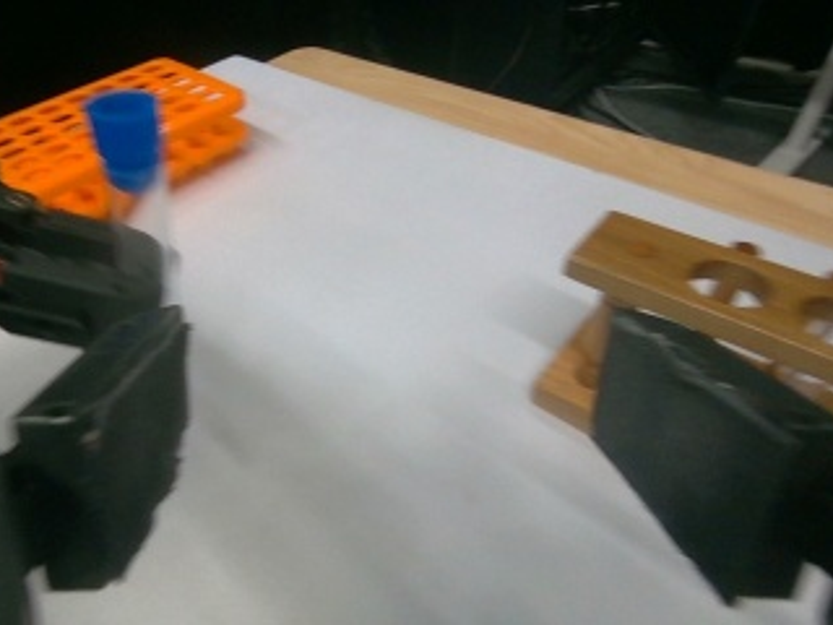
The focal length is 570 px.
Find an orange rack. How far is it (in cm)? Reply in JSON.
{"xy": [37, 144], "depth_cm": 38.3}
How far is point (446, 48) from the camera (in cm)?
144.4
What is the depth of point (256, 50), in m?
1.395
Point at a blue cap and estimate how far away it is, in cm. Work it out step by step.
Pixel: (123, 110)
Edges: (117, 92), (146, 186)
Apparent span = sqrt((146 - 117)**2 + (186 - 92)**2) = 98 px
True span ~ 2.1 cm
Distance from the camera = focal length * true span / apparent span = 570 * 2.1 / 98 = 12.2 cm
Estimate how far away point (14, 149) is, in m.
0.383
